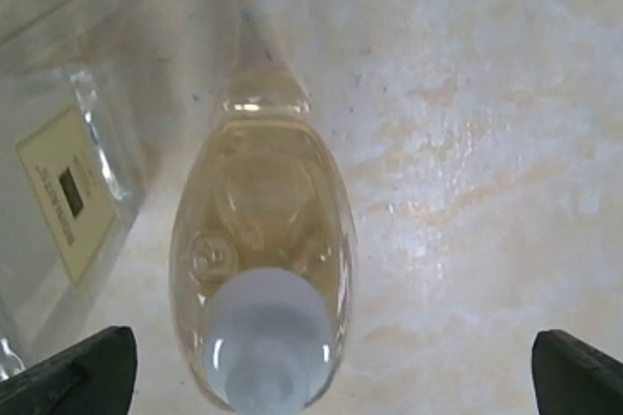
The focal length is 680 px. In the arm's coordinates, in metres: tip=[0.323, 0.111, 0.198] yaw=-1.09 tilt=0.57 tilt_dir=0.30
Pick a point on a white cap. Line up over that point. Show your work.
White cap: at (270, 355)
Spot straight below the gripper: (328, 311)
Error right in the image ~ -0.014 m
Error up in the image ~ -0.006 m
Image right, in the arm's axes = (cos(yaw), sin(yaw)) = (cos(-1.09), sin(-1.09)) = (0.462, -0.887)
Image up, in the arm's axes = (-sin(yaw), cos(yaw)) = (0.887, 0.462)
Move = error right * image right + error up * image up = -0.014 * (0.462, -0.887) + (-0.006) * (0.887, 0.462) = (-0.012, 0.010) m
Goal = tip + move = (0.323, 0.111) + (-0.012, 0.010) = (0.311, 0.121) m
Length of the move = sqrt((-0.012)**2 + 0.010**2) = 0.016 m
Lined up to begin with (within 0.02 m)? 0.016 < 0.02, so yes
